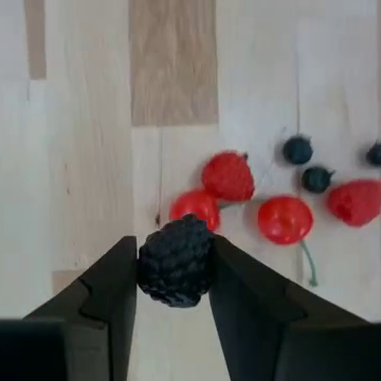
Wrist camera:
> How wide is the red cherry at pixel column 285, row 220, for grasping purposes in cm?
2.5 cm
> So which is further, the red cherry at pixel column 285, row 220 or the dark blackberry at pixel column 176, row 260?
The red cherry
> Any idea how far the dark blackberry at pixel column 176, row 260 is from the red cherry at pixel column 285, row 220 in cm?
9.2 cm
